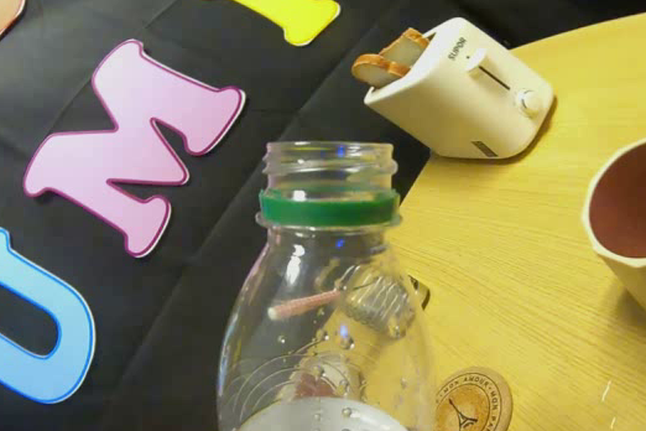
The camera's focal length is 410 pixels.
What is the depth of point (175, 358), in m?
0.65
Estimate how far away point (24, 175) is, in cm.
54.4
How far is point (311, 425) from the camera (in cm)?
8.7
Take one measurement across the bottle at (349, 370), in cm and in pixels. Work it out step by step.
Physical size ≈ 5.1 cm
Edges: (219, 370), (427, 370)
Size in pixels = 427 - 219 = 208 px
